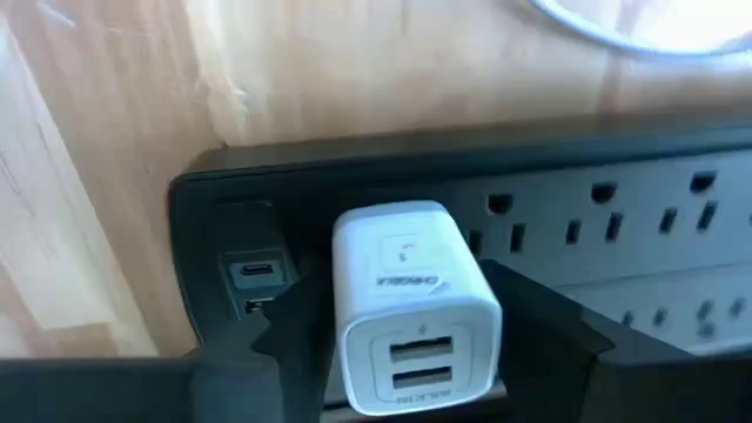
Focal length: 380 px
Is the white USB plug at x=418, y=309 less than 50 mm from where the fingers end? Yes.
